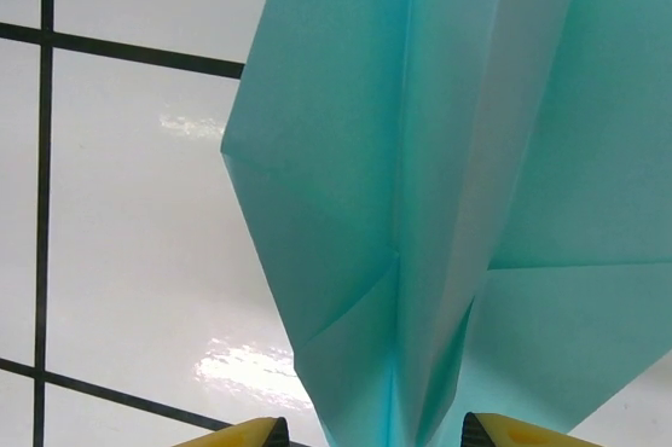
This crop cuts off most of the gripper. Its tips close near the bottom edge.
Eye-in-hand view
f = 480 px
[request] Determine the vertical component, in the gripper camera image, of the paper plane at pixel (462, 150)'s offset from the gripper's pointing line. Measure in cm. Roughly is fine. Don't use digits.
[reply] Five centimetres up.
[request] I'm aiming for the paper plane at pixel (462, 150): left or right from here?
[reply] Right.
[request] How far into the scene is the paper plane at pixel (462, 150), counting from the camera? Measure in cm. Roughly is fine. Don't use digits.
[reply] Nine centimetres.
